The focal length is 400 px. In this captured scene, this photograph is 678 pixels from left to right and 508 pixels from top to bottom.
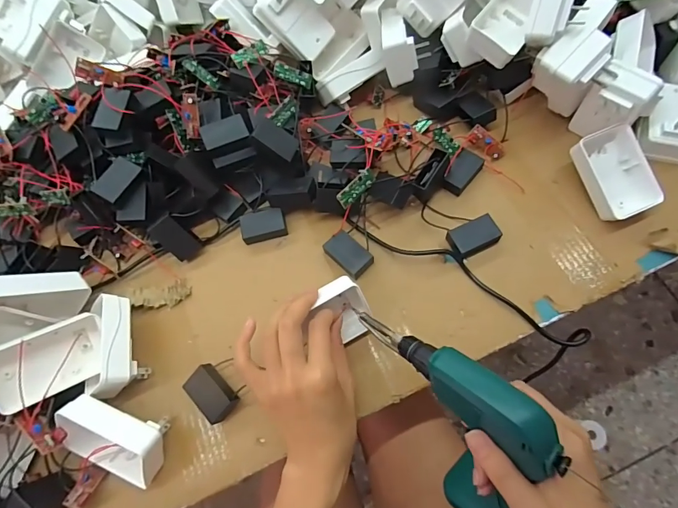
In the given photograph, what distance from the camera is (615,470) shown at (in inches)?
36.54

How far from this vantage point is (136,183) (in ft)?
1.417

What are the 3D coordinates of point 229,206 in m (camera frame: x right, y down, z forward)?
(-0.125, -0.055, 0.464)

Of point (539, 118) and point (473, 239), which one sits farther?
point (539, 118)

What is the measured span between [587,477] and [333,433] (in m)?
0.176

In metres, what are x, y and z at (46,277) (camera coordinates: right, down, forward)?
(-0.278, 0.022, 0.388)

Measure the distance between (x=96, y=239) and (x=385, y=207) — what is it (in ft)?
1.071

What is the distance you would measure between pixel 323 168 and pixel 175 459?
32.9 cm

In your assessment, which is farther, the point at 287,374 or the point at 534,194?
the point at 534,194

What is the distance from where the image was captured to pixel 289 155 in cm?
43.1

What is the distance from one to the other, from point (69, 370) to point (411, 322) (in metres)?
0.321

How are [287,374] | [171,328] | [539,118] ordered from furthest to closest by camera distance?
1. [539,118]
2. [171,328]
3. [287,374]

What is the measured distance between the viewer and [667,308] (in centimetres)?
105.1

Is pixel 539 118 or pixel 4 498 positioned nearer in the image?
pixel 4 498

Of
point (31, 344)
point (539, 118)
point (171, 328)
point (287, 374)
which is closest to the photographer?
point (287, 374)

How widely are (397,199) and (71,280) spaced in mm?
335

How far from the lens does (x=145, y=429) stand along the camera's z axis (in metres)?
0.346

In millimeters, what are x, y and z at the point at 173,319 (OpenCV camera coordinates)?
(-172, 69, 423)

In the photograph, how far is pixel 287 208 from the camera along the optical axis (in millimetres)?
457

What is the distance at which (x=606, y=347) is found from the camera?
101.9 cm

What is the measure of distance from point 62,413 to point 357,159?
0.354 meters

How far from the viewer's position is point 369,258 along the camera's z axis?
1.361ft

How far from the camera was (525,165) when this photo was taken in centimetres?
44.8
